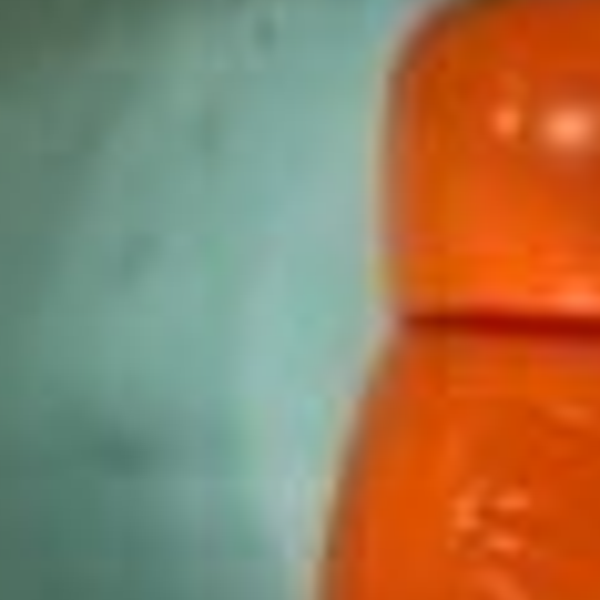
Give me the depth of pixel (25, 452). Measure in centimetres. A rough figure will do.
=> 13 centimetres
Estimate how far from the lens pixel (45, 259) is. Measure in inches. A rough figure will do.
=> 5 inches
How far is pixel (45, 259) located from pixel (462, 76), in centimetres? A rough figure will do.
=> 4 centimetres
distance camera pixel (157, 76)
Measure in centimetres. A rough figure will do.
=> 13 centimetres
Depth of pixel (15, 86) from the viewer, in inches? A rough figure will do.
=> 5 inches
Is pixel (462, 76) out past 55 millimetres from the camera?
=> Yes
